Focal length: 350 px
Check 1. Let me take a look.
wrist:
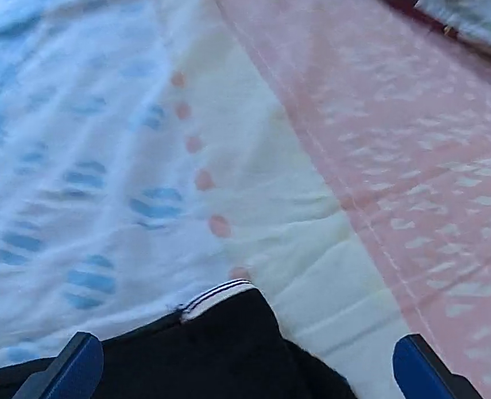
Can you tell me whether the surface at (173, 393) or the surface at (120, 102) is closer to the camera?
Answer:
The surface at (173, 393) is the nearer one.
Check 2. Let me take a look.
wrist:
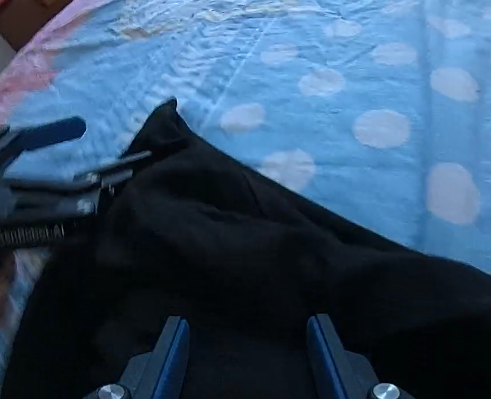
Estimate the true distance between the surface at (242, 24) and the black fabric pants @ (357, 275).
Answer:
The distance is about 28.1 centimeters.
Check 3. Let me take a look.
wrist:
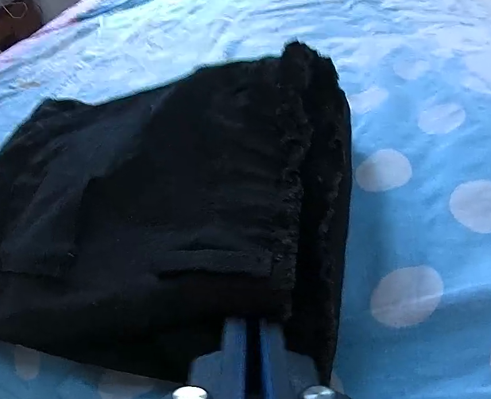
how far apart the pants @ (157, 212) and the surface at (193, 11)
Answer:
Straight line: 50.9 centimeters.
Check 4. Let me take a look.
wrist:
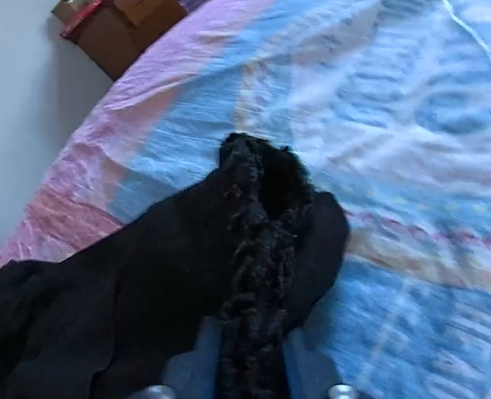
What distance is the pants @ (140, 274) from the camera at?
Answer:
14.4 centimeters from the camera.
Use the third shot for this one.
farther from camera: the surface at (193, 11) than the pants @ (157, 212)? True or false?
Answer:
true
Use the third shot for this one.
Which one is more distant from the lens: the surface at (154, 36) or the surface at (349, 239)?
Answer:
The surface at (154, 36), by depth.
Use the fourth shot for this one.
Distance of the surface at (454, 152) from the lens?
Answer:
Roughly 14.1 centimeters.
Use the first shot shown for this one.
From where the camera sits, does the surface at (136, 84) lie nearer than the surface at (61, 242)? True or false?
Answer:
false
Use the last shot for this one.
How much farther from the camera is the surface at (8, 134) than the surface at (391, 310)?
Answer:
Roughly 149.9 centimeters.
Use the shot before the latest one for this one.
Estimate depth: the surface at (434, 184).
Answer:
Roughly 16.0 centimeters.
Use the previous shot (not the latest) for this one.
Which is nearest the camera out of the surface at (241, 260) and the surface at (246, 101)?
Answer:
Going with the surface at (241, 260).
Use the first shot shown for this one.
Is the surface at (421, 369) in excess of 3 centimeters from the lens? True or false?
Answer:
true
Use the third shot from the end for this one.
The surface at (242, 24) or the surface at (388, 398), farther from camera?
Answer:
Probably the surface at (242, 24).
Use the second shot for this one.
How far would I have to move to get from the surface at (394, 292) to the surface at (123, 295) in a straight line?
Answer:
The distance is about 10.6 centimeters.
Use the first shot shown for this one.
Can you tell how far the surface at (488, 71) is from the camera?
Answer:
It's roughly 27.5 centimeters from the lens.
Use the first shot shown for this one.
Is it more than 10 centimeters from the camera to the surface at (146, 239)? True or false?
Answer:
true
